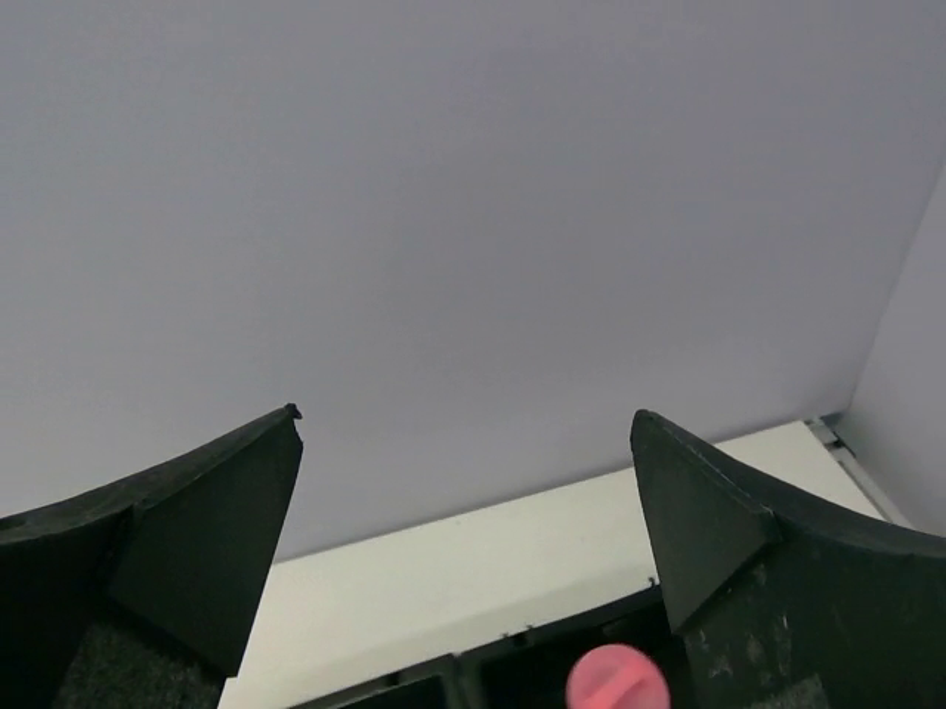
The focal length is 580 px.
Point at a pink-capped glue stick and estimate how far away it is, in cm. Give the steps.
Location: (612, 678)
Edge pixels: (569, 676), (662, 676)
Apparent span = 662 − 569 = 93 px
Physical span ≈ 3.9 cm
Distance from the camera = focal length × physical span / apparent span = 580 × 3.9 / 93 = 24.3 cm
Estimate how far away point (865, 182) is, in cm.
33.9
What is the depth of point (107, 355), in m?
0.31
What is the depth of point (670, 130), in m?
0.29
